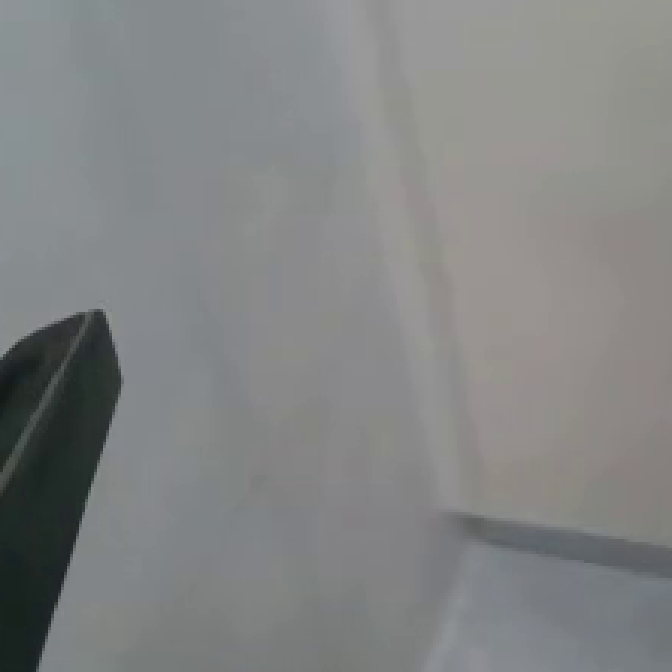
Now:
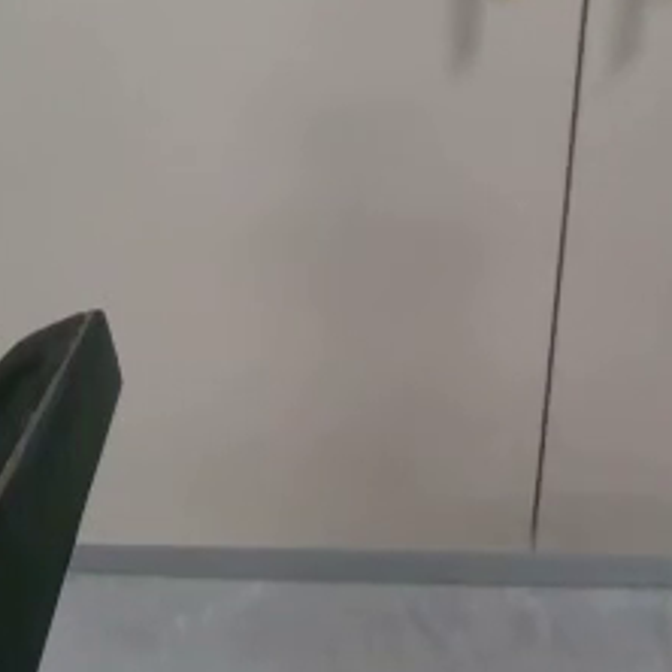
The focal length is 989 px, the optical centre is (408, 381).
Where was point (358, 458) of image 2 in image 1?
out of view
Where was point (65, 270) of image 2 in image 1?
[567, 282]
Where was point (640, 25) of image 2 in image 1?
out of view
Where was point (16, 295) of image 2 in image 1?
[520, 300]
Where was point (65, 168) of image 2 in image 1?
[588, 195]
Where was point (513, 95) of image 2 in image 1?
out of view
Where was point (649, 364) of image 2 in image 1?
out of view
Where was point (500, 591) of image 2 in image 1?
out of view
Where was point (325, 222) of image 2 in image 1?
out of view
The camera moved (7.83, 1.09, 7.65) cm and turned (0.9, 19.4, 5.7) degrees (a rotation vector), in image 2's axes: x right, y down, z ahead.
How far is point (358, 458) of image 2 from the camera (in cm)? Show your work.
Match in image 1: out of view, so can't triangulate
Depth ~ 69.7 cm
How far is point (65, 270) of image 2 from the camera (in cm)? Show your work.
Match in image 1: (567, 282)
Lens distortion: small
Corrected for the turn = (567, 282) rotated by (-0.9, -19.4, -5.7) degrees = (219, 299)
Disparity in x = 219 - 65 = 154 px
Pixels from centre = 219 - 408 = -189 px
Depth = (focal length * move right - pixels from centre * move ahead) / disparity = (989 * 7.83 - (-189) * 7.65) / 154 = (7743.87 - (-1445.85)) / 154 = 9189.72 / 154 = 59.7 cm
